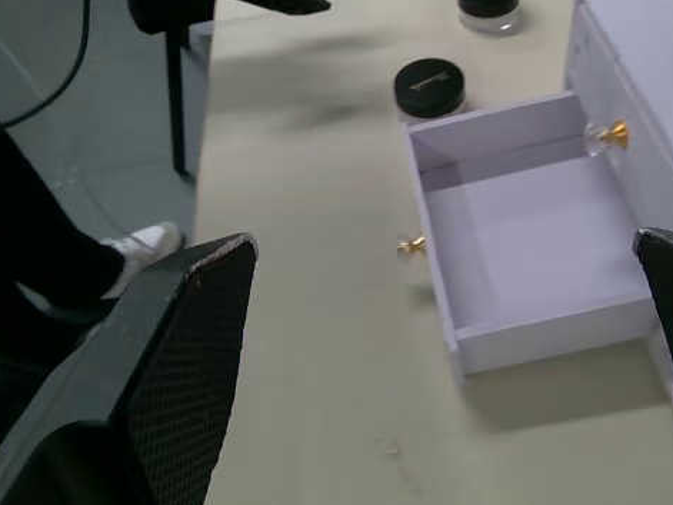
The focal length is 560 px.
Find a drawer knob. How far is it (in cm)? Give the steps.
Position in the image: (602, 139)
Edge pixels: (584, 141), (627, 131)
Span in pixels = √((627 − 584)² + (141 − 131)²) = 44 px
Actual span ≈ 2.1 cm
Depth = focal length × actual span / span in pixels = 560 × 2.1 / 44 = 26.7 cm
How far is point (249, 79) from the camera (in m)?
0.469
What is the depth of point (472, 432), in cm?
28.5
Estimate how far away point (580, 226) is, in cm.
33.8
